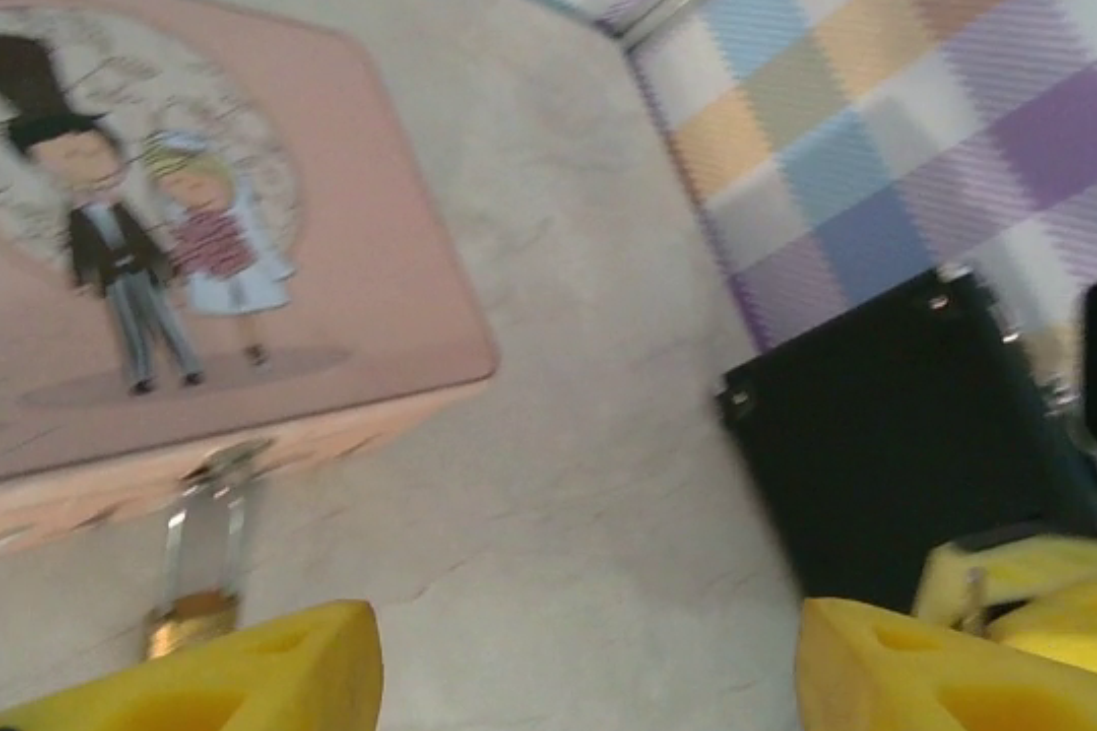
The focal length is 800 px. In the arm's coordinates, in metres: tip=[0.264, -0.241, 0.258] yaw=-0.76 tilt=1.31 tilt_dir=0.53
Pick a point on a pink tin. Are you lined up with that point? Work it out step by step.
Pink tin: pixel (248, 258)
Spot straight below the gripper: below the picture
Gap right in the picture ≈ -0.016 m
Gap up in the picture ≈ 0.167 m
Picture right, in the arm's axes = (cos(yaw), sin(yaw)) = (cos(-0.76), sin(-0.76)) = (0.725, -0.689)
Picture up, in the arm's axes = (-sin(yaw), cos(yaw)) = (0.689, 0.725)
Move = gap right * picture right + gap up * picture up = -0.016 * (0.725, -0.689) + 0.167 * (0.689, 0.725) = (0.103, 0.132) m
Goal = tip + move = (0.264, -0.241) + (0.103, 0.132) = (0.367, -0.109) m
Length of the move = sqrt(0.103^2 + 0.132^2) = 0.167 m
Lined up (within 0.02 m)? 0.167 >= 0.02, so no
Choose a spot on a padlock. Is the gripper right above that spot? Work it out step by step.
Padlock: pixel (196, 616)
Spot straight below the gripper: below the picture
Gap right in the picture ≈ 0.027 m
Gap up in the picture ≈ 0.074 m
Picture right, in the arm's axes = (cos(yaw), sin(yaw)) = (cos(-0.76), sin(-0.76)) = (0.725, -0.689)
Picture up, in the arm's axes = (-sin(yaw), cos(yaw)) = (0.689, 0.725)
Move = gap right * picture right + gap up * picture up = 0.027 * (0.725, -0.689) + 0.074 * (0.689, 0.725) = (0.071, 0.035) m
Goal = tip + move = (0.264, -0.241) + (0.071, 0.035) = (0.335, -0.206) m
Length of the move = sqrt(0.071^2 + 0.035^2) = 0.079 m
Lined up (within 0.02 m)? 0.079 >= 0.02, so no
